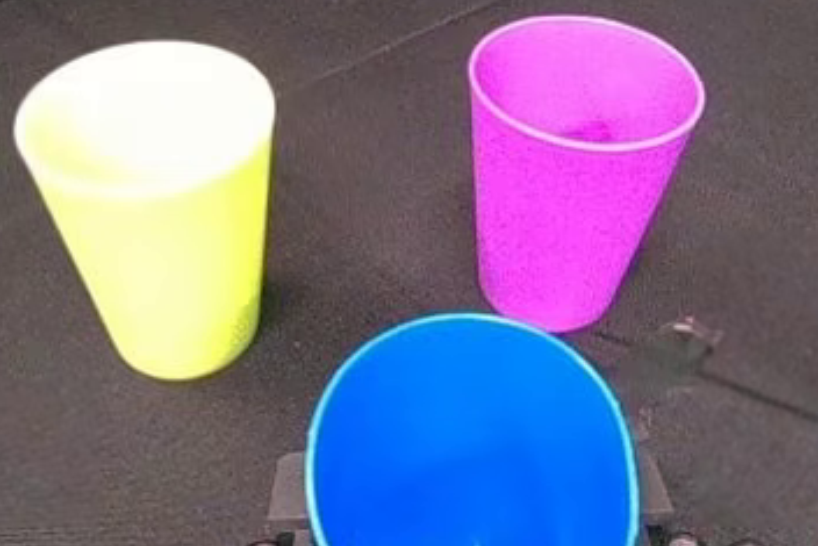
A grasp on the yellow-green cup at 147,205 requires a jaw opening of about 56 millimetres.
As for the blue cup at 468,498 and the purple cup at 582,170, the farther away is the purple cup.
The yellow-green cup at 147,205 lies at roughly 208 millimetres from the camera.
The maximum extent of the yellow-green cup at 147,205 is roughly 94 millimetres.
